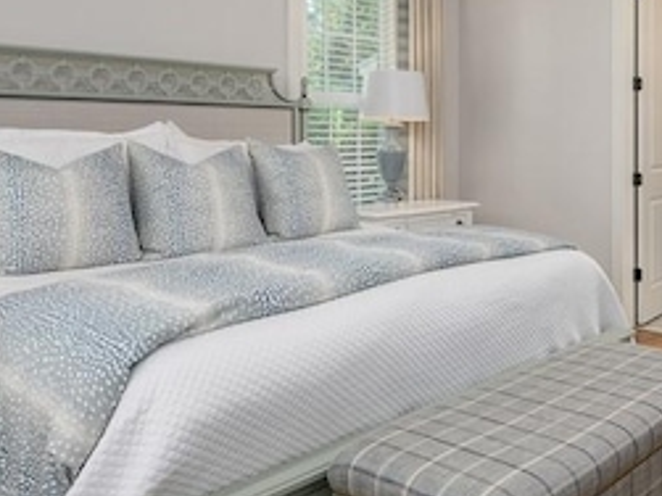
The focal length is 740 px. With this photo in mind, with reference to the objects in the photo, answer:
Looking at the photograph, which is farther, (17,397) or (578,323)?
(578,323)

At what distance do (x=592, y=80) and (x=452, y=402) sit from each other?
9.94ft

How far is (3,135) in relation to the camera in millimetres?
3112

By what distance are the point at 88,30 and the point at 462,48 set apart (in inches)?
99.2

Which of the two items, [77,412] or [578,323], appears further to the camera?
[578,323]

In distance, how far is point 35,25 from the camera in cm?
349

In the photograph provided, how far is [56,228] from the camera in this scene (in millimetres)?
2765

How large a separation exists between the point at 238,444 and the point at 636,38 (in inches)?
141

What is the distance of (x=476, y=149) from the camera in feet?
16.8

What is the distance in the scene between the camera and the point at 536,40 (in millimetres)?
4615

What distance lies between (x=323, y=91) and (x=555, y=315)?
2.38 metres

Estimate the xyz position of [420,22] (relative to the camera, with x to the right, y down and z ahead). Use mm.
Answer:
(597, -1486, 4752)

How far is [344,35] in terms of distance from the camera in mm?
4509

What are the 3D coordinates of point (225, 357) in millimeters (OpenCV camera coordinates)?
(-206, 228, 1778)

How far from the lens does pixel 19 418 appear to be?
1883 millimetres

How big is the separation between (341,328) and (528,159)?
3.19m

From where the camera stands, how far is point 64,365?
1.79m

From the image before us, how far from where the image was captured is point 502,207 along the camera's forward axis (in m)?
4.99

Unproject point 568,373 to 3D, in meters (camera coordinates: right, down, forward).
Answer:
(0.69, 0.36, 2.12)

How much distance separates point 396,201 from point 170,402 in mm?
3083

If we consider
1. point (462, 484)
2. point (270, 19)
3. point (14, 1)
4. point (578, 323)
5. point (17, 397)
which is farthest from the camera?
point (270, 19)

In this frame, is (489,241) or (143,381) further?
(489,241)

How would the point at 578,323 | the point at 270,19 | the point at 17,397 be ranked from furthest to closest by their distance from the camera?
the point at 270,19 > the point at 578,323 > the point at 17,397
